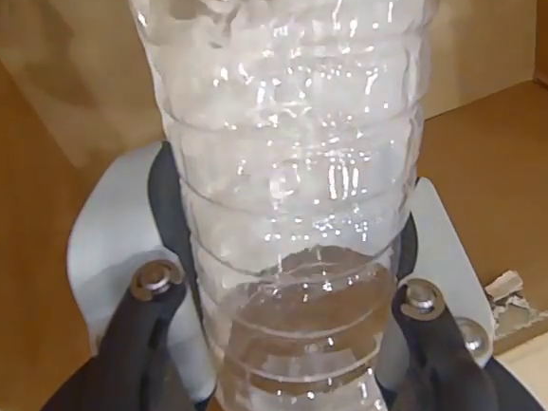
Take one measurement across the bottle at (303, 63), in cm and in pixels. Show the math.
Real size ≈ 5.9 cm
Opposite edges: (142, 41), (427, 80)
Size in the image = √((427 - 142)² + (80 - 41)²) = 288 px
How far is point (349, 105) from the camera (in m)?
0.088
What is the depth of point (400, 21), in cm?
8.4
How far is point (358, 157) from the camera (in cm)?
9.3
